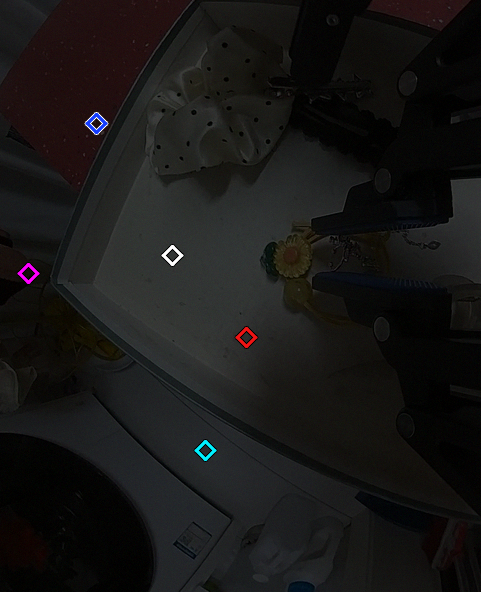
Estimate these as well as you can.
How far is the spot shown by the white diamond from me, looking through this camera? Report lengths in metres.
0.174 metres
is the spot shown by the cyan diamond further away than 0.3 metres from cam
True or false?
true
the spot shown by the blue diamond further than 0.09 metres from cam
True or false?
true
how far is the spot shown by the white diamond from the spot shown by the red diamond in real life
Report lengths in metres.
0.061 metres
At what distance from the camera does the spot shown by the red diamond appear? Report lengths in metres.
0.161 metres
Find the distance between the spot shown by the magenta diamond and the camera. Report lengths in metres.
0.482 metres
